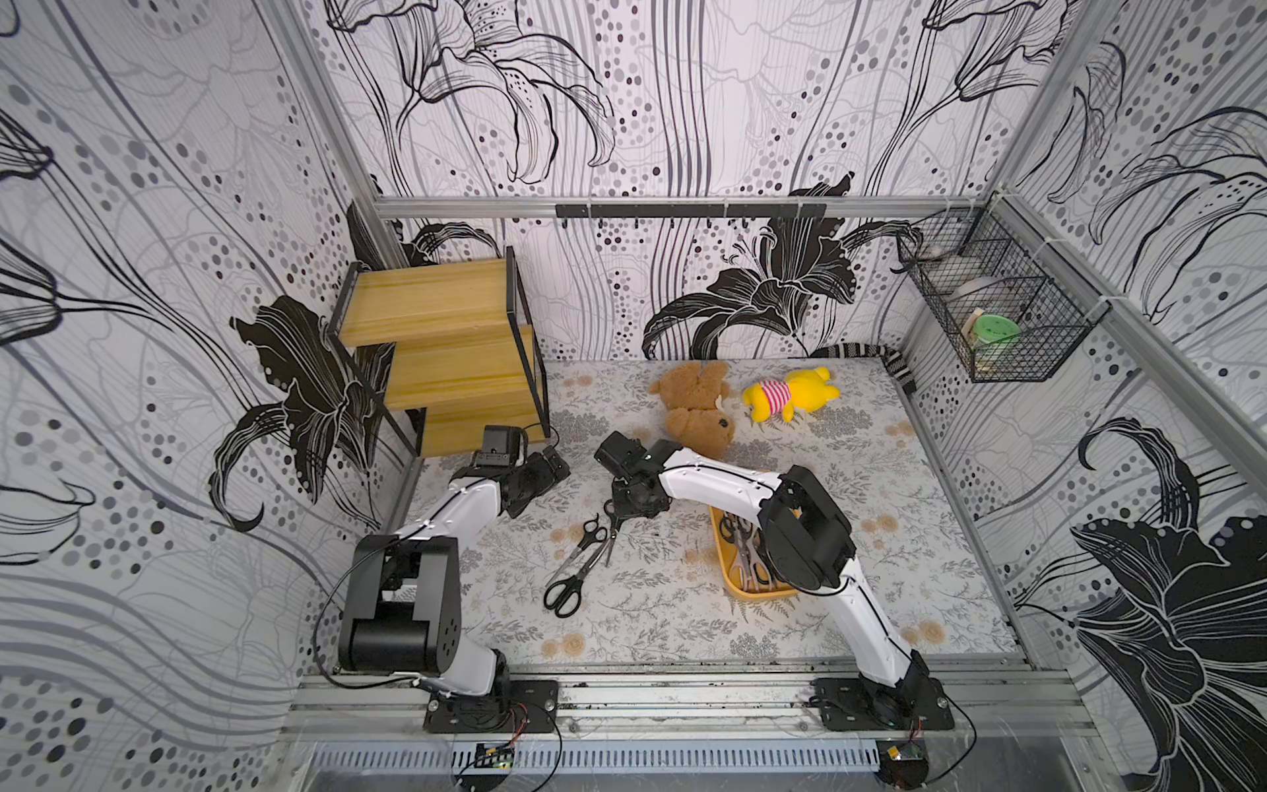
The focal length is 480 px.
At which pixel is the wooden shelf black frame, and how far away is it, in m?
(465, 374), 0.988 m
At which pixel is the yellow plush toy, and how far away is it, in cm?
(763, 400), 107.3 cm
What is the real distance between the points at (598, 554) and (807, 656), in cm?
39.9
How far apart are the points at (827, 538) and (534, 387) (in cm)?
60.8
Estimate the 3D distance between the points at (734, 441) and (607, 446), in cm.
39.5
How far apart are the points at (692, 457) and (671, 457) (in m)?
0.035
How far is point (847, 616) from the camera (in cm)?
60.2
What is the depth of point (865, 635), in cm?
61.4
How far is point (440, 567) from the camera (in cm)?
46.1
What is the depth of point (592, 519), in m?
0.963
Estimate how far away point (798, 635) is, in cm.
82.2
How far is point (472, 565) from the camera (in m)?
0.908
